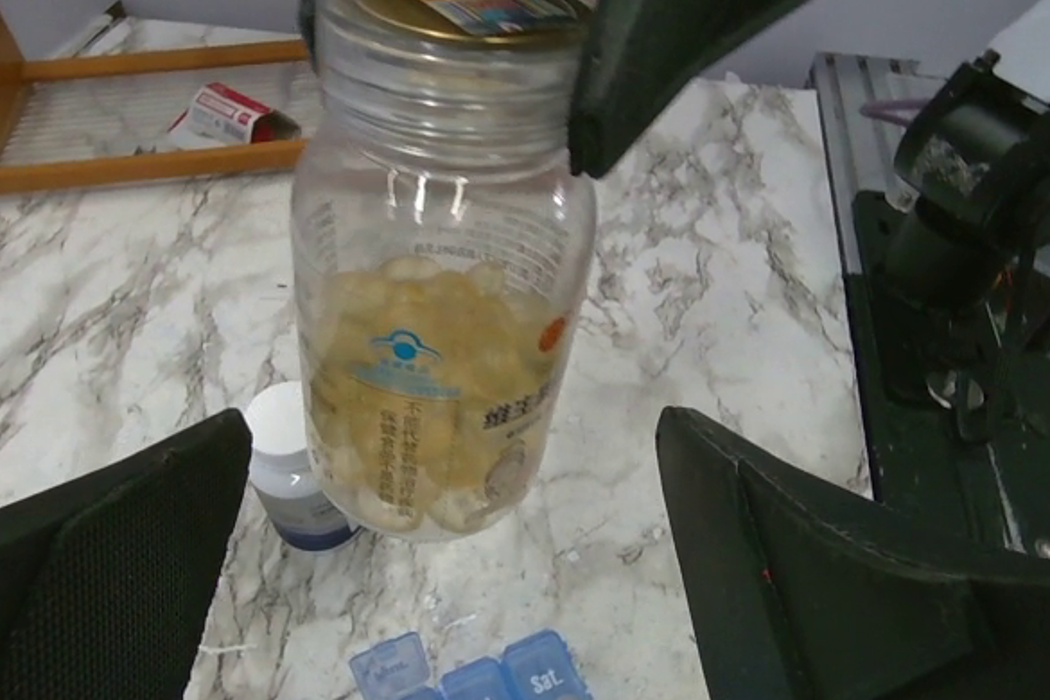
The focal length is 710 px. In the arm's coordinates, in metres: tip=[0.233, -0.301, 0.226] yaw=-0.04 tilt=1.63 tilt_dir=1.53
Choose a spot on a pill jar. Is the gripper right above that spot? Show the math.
Pill jar: at (442, 221)
Going straight down, the gripper lands at: (453, 425)
Offset right in the image: about 0.001 m
Offset up in the image: about -0.012 m (as if seen from straight overhead; perspective puts the point's pixel above the landing spot)
Image right, in the arm's axes = (cos(yaw), sin(yaw)) = (cos(-0.04), sin(-0.04)) = (0.999, -0.040)
Image up, in the arm's axes = (-sin(yaw), cos(yaw)) = (0.040, 0.999)
Move = offset right * image right + offset up * image up = 0.001 * (0.999, -0.040) + (-0.012) * (0.040, 0.999) = (0.001, -0.012) m
Target = tip + move = (0.233, -0.301) + (0.001, -0.012) = (0.234, -0.313) m
Length of the move = sqrt(0.001^2 + (-0.012)^2) = 0.012 m
Lined up (within 0.02 m)? 0.012 < 0.02, so yes
